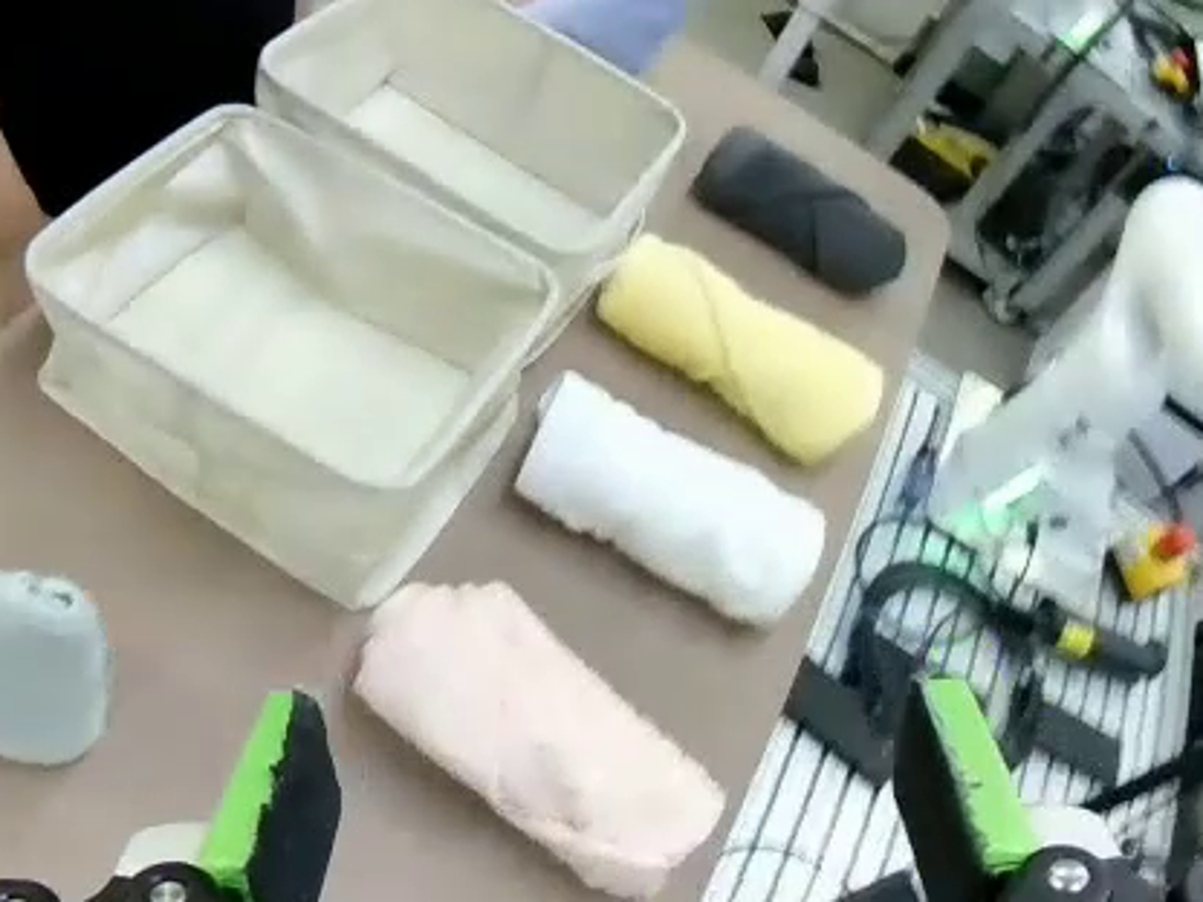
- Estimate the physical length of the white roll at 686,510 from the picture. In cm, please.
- My estimate is 20.3 centimeters.
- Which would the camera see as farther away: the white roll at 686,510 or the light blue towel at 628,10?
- Looks like the light blue towel.
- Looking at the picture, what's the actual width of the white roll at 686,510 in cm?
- I'd say 9.0 centimeters.
